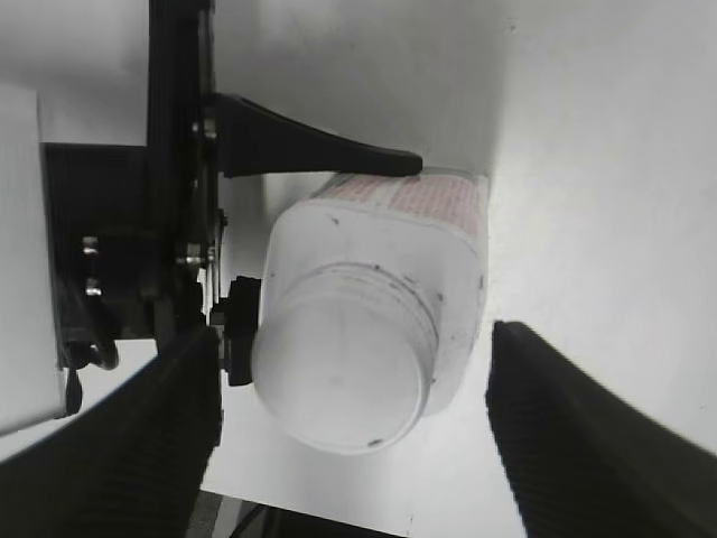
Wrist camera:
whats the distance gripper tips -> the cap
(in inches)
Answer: 0.6 inches.
